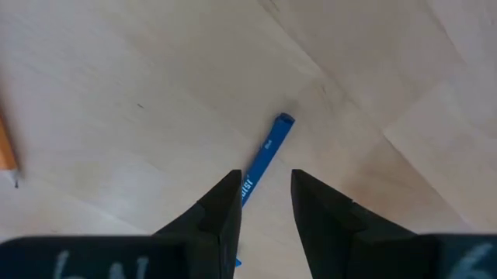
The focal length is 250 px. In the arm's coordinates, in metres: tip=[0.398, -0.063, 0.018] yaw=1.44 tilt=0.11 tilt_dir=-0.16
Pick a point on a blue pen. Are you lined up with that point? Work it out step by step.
Blue pen: pixel (261, 156)
Spot straight below the gripper: (269, 154)
Gap right in the image ≈ -0.005 m
Gap up in the image ≈ -0.002 m
Image right, in the arm's axes = (cos(yaw), sin(yaw)) = (cos(1.44), sin(1.44)) = (0.130, 0.991)
Image up, in the arm's axes = (-sin(yaw), cos(yaw)) = (-0.991, 0.130)
Move = gap right * image right + gap up * image up = -0.005 * (0.130, 0.991) + (-0.002) * (-0.991, 0.130) = (0.001, -0.005) m
Goal = tip + move = (0.398, -0.063) + (0.001, -0.005) = (0.399, -0.068) m
Distance to move = sqrt(0.001^2 + (-0.005)^2) = 0.005 m
Lined up (within 0.02 m)? 0.005 < 0.02, so yes
